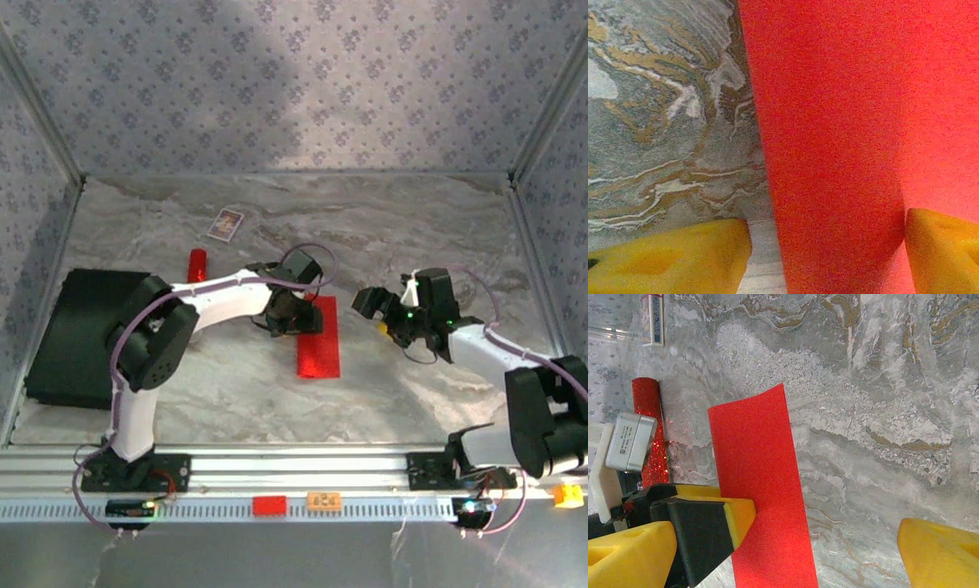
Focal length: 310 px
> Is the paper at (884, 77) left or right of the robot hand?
Right
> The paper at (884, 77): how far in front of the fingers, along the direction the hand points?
0.009 m
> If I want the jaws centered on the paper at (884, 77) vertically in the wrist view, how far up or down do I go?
Up by 0.044 m
